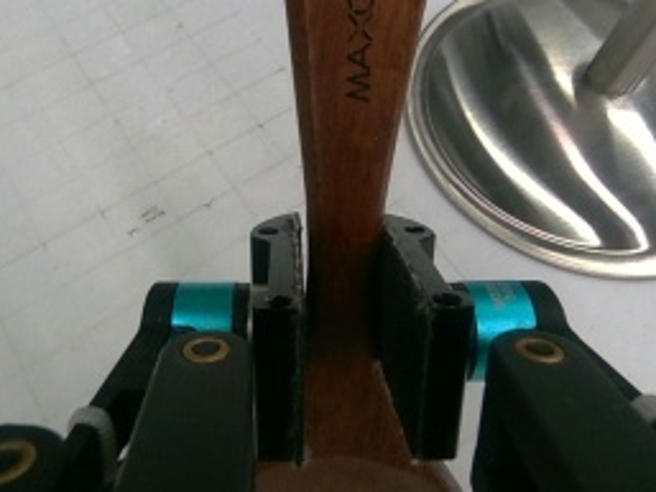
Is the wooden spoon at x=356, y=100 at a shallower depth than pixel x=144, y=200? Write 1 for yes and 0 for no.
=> 1
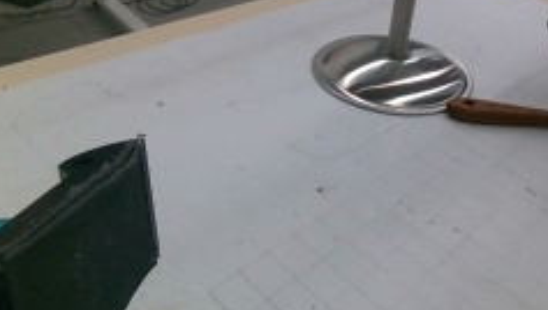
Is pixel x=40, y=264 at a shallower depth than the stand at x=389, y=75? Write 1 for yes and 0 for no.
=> 1
